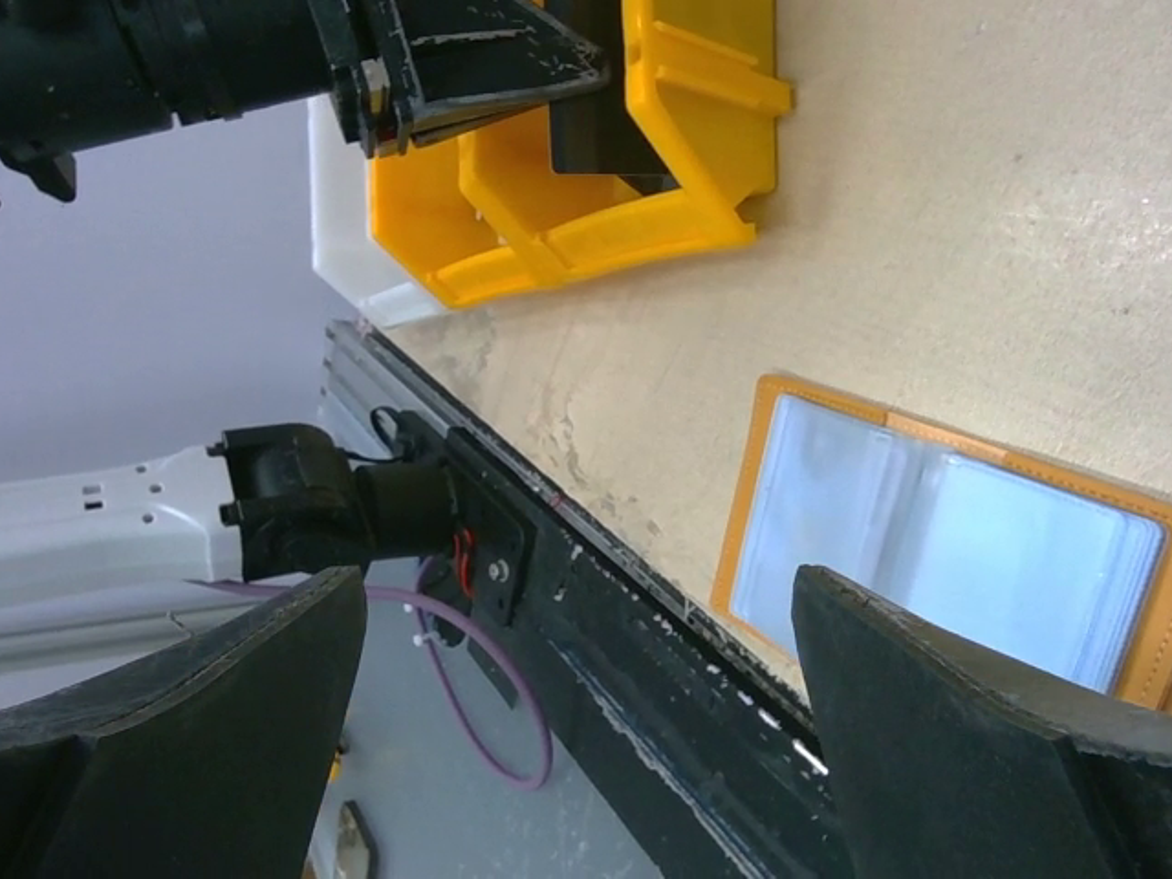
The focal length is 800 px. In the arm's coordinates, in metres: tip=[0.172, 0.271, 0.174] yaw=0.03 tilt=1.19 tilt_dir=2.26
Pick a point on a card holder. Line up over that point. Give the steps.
Card holder: at (1030, 553)
Spot straight below the gripper: (1017, 543)
Gap right in the picture ≈ 0.004 m
Gap up in the picture ≈ -0.002 m
Picture right, in the arm's axes = (cos(yaw), sin(yaw)) = (cos(0.03), sin(0.03)) = (1.000, 0.030)
Picture up, in the arm's axes = (-sin(yaw), cos(yaw)) = (-0.030, 1.000)
Move = gap right × picture right + gap up × picture up = 0.004 × (1.000, 0.030) + (-0.002) × (-0.030, 1.000) = (0.004, -0.002) m
Goal = tip + move = (0.172, 0.271) + (0.004, -0.002) = (0.176, 0.269) m
Distance to move = √(0.004² + (-0.002)²) = 0.004 m
Lined up to begin with (within 0.02 m)? 0.004 < 0.02, so yes
